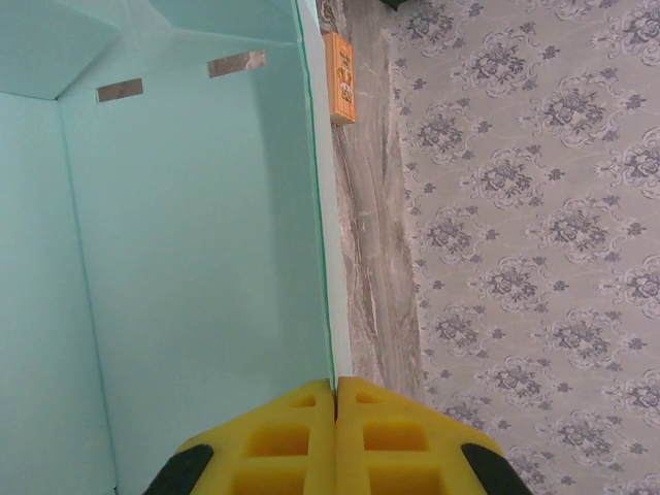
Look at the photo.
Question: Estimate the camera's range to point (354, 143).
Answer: ~0.341 metres

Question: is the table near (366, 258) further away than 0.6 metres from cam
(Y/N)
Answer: N

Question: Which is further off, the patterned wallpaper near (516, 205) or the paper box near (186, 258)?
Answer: the patterned wallpaper

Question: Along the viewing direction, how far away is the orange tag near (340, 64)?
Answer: ~0.294 metres

